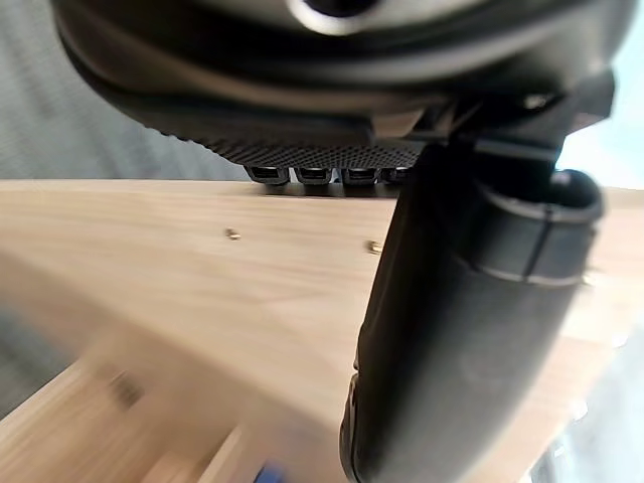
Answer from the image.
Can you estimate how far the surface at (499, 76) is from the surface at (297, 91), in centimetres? 2.6 cm.
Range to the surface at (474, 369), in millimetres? 51 mm.
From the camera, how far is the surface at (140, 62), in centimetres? 3.7 cm.
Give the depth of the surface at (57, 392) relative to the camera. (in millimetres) 555 mm.
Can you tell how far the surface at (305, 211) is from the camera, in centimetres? 13.0 cm.
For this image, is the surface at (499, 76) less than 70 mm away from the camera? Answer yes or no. Yes.
